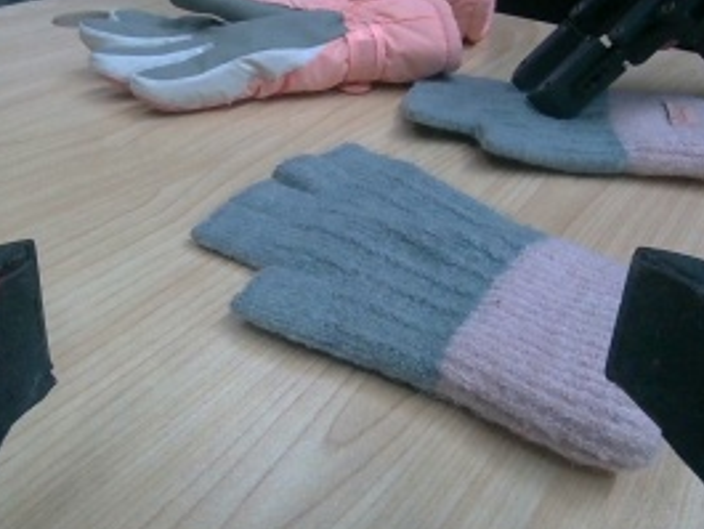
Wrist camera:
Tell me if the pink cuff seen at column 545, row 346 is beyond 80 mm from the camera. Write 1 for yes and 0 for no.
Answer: 1
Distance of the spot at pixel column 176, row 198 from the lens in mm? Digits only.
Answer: 238
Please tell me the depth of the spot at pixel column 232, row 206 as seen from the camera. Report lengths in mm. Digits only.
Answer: 220
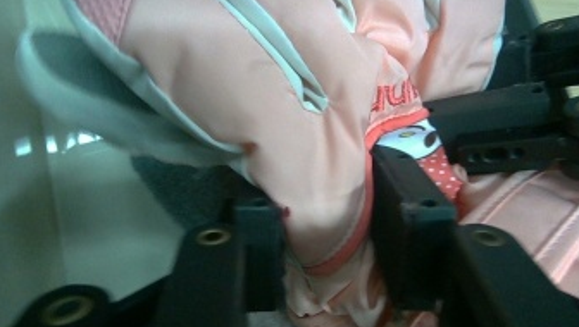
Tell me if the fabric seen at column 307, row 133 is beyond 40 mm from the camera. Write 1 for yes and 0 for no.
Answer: 1
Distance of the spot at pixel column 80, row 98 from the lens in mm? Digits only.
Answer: 77
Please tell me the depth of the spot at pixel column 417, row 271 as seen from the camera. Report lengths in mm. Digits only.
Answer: 71
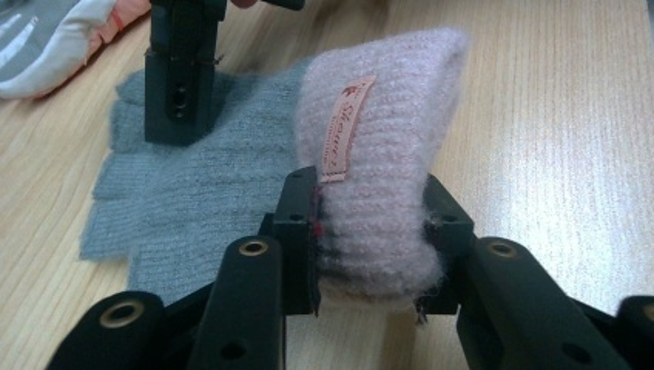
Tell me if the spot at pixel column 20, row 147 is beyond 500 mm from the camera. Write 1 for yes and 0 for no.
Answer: 0
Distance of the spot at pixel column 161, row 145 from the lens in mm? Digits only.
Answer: 153
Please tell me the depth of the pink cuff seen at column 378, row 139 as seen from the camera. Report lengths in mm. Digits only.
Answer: 93
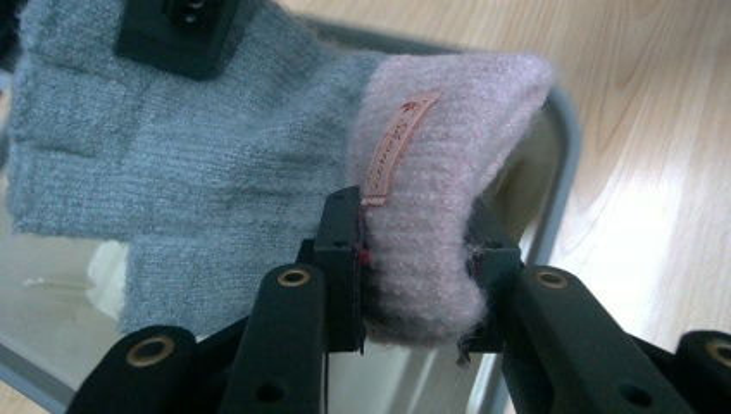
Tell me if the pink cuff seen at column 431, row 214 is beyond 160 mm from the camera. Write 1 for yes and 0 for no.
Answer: 0
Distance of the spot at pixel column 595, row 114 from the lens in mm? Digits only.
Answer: 229
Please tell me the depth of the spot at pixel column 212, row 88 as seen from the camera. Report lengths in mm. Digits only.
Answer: 119
